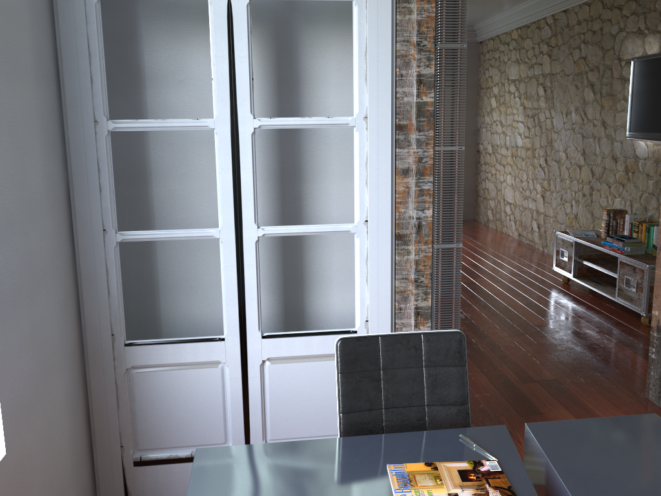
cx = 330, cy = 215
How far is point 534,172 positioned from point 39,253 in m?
6.38

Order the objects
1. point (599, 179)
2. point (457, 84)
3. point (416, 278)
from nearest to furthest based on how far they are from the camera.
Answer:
point (457, 84), point (416, 278), point (599, 179)

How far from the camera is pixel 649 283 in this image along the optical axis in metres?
4.28

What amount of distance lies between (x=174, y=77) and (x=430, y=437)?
1788 millimetres

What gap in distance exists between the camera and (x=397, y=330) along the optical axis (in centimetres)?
242

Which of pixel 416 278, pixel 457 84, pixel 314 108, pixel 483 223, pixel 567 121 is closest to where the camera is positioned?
pixel 457 84

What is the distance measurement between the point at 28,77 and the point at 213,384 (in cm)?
136

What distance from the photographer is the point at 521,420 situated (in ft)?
10.1

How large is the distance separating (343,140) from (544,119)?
5.04 meters

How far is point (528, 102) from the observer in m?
7.27

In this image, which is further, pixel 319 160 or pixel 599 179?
pixel 599 179

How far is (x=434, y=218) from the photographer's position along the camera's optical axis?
2354mm

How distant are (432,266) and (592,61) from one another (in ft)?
14.7

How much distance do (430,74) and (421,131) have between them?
22cm

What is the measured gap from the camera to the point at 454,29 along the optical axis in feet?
7.25

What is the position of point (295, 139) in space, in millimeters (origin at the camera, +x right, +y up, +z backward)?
(-157, 347, -2603)

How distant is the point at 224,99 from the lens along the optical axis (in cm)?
219

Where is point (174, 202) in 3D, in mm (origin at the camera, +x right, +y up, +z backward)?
(-705, 61, -2585)

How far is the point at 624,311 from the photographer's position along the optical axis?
4773 mm

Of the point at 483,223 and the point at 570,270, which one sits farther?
the point at 483,223

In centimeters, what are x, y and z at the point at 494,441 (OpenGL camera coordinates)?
(48, -66, -169)

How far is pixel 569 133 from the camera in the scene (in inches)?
248

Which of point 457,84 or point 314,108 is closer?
point 457,84
